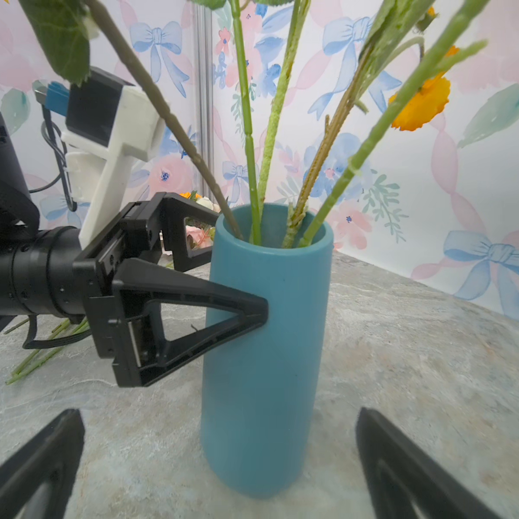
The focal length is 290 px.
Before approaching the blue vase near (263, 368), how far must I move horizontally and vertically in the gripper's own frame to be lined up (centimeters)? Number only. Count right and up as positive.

[3, -5]

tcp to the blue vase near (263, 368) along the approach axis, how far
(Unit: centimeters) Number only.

7

